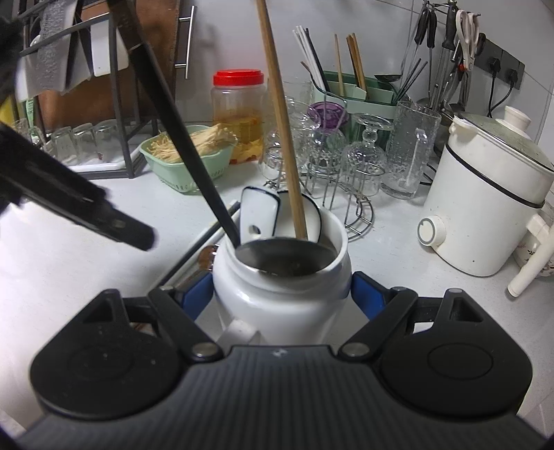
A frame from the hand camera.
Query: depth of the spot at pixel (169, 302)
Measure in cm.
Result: ~7.6cm
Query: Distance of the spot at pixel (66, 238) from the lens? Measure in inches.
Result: ~10.7in
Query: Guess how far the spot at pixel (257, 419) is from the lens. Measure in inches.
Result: ~1.4in
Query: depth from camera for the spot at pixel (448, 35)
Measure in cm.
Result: ~30.3cm
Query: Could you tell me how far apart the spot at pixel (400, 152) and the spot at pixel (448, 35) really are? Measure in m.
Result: ~0.265m
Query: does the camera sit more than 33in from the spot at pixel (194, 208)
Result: No
